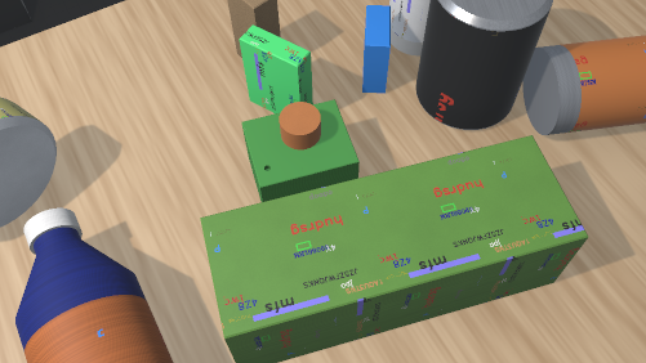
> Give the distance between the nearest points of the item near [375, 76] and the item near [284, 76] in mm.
Roughly 41 millimetres
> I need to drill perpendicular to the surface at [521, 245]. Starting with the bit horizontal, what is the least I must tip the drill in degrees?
Roughly 90°
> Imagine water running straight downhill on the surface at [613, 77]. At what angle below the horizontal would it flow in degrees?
Roughly 30°
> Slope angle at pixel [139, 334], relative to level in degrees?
Roughly 51°
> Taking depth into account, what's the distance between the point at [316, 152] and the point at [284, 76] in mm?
Roughly 61 millimetres
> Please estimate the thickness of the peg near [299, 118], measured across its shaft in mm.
Roughly 26 millimetres
